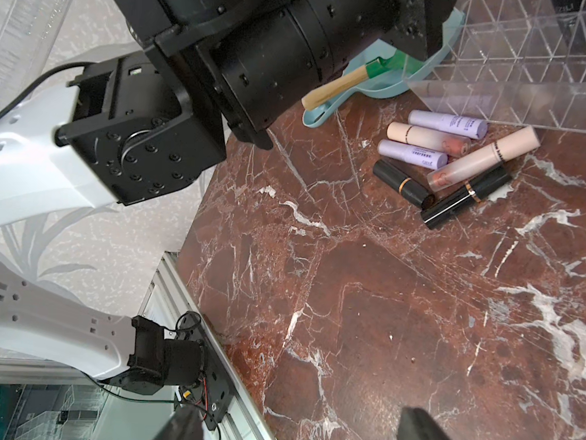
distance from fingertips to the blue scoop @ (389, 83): 41 cm.
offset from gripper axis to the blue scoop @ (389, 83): 11 cm right, 4 cm up.
